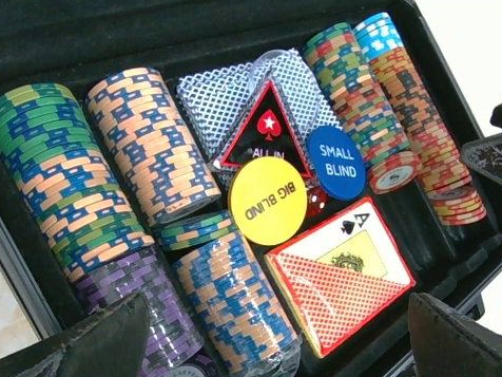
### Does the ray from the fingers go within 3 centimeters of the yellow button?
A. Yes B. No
B.

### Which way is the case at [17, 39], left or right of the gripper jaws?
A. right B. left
B.

